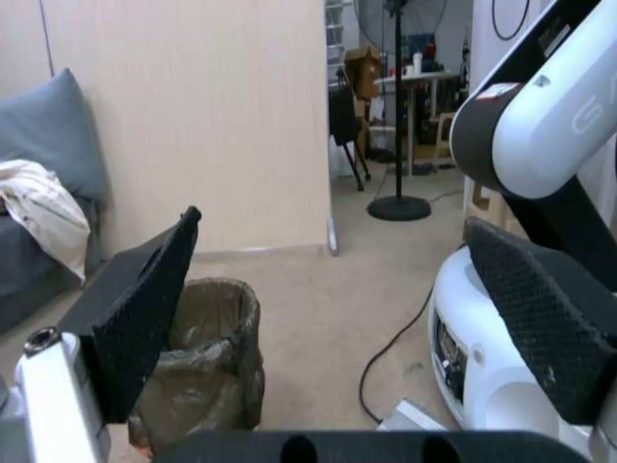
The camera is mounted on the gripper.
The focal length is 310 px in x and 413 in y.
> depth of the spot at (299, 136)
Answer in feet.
5 ft
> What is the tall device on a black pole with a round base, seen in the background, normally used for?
Blowing air to cool people
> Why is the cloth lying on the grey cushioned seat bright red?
It isn't red; it's whitish cream.
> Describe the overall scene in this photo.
The view looks out between two dark gripper fingers onto an indoor room with a beige floor. A bin with a plastic liner stands near the left finger, a grey cushioned seat with a pale cloth is at the left, and white robotic equipment is at the right. Behind a light-coloured partition, a cluttered area holds a standing fan, a table and cardboard boxes.
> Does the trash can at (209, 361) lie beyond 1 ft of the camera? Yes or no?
yes
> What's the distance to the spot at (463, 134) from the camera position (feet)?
2 ft
